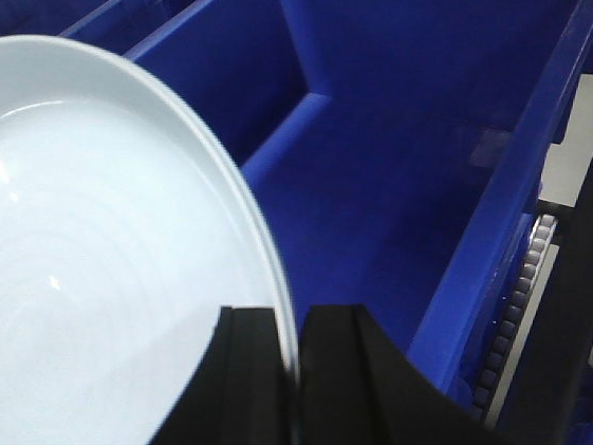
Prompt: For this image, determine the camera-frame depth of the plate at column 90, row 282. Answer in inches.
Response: 6.1 inches.

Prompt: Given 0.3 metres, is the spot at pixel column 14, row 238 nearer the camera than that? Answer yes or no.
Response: Yes.

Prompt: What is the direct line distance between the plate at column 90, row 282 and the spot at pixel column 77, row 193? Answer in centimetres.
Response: 2.7 centimetres.

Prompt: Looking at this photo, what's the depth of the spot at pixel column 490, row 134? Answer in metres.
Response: 0.537 metres.

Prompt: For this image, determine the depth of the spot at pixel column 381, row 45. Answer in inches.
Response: 22.1 inches.

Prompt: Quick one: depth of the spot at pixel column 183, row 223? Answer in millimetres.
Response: 146 millimetres.

